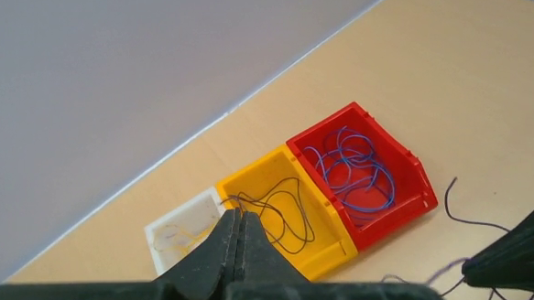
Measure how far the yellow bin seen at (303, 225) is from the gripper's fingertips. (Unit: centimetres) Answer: Approximately 38.6 cm.
